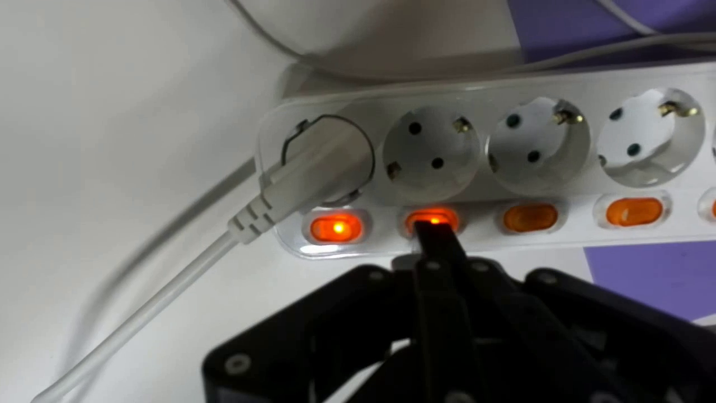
Operator: At which pixel can you see a plug, and how far away, in centimeters?
Robot: column 321, row 165, 15 cm
Operator: Quick one: depth of the surface at column 514, row 163, in centimeters? Roughly is fine.
Robot: 18 cm, roughly.
